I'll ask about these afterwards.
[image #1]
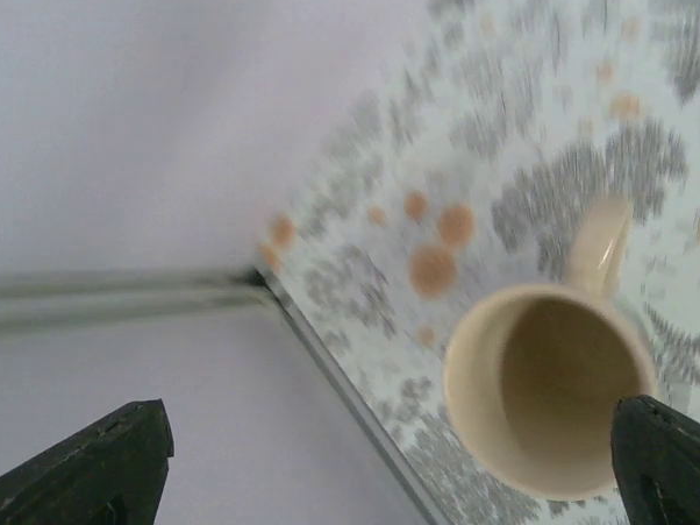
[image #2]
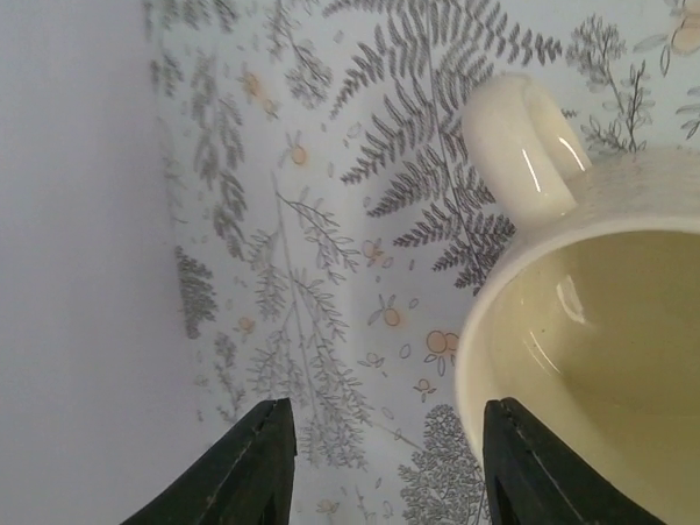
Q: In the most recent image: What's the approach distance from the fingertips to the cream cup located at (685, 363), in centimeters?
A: 7.3
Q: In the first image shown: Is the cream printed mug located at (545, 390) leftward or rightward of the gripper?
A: right
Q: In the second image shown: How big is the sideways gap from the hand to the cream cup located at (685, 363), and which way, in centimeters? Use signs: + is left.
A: -10.7
